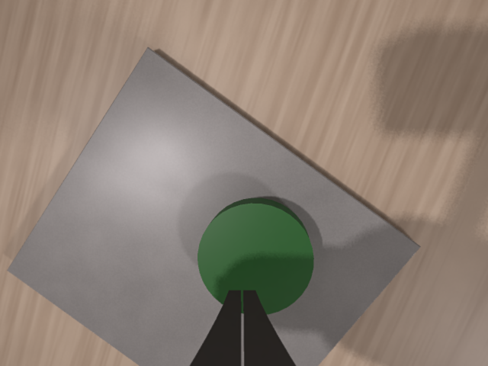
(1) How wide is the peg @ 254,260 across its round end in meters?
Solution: 0.05 metres
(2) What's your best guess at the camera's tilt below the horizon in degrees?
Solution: 81°
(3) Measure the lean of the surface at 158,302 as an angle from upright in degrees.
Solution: 90°
